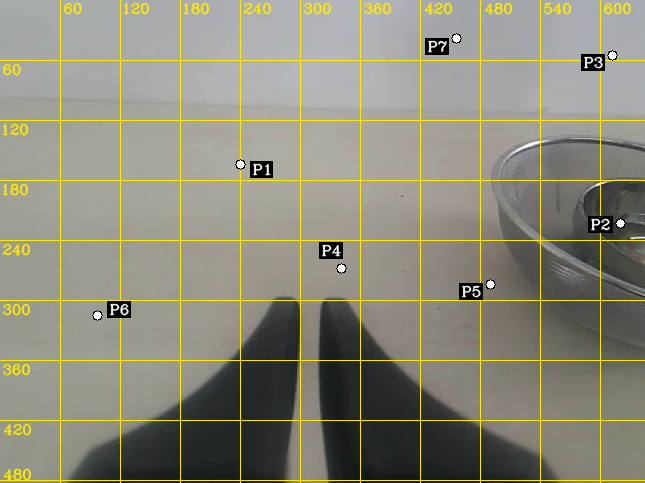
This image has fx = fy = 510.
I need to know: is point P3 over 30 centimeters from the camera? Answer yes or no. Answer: Yes
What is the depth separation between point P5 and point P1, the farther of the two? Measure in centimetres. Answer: ~14.0 centimeters
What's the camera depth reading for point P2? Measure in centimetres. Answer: ~40.6 centimeters
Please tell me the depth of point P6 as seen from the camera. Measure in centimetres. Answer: ~35.3 centimeters
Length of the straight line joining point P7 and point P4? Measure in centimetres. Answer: ~38.2 centimeters
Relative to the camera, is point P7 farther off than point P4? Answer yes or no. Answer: Yes
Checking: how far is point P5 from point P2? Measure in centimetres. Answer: ~11.5 centimeters
